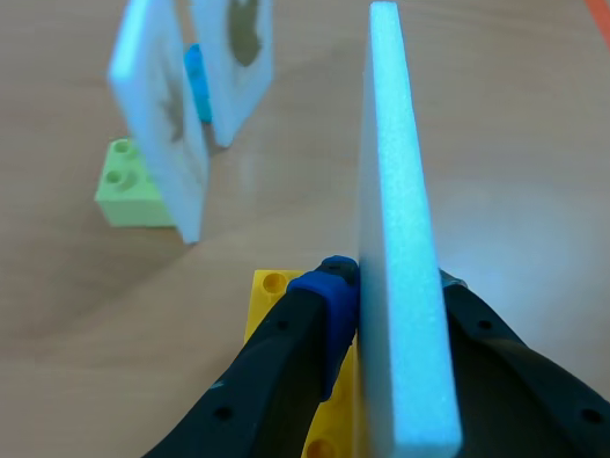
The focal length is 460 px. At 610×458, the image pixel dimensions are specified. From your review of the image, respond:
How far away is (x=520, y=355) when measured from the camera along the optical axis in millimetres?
75

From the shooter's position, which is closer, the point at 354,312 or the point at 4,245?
the point at 354,312

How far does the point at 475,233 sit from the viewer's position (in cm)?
20.4

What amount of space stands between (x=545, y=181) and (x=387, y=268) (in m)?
0.194

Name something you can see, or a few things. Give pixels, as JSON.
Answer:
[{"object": "yellow toy brick", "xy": [267, 297]}]

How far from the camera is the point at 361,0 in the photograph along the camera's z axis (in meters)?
0.296

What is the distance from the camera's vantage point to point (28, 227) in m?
0.188

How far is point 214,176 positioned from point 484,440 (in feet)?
0.528

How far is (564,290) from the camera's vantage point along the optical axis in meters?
0.192

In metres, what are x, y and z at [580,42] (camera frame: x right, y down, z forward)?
(0.184, -0.125, 0.297)

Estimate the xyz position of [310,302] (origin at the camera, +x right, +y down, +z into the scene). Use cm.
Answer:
(0.1, 1.6, 10.1)

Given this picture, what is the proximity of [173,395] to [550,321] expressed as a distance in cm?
15.2

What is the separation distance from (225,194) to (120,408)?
0.311 ft

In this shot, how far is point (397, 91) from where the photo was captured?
9.4cm

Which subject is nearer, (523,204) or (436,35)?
(523,204)

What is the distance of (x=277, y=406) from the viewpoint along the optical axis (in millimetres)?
72

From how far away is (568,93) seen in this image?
0.267 meters

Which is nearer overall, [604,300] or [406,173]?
[406,173]
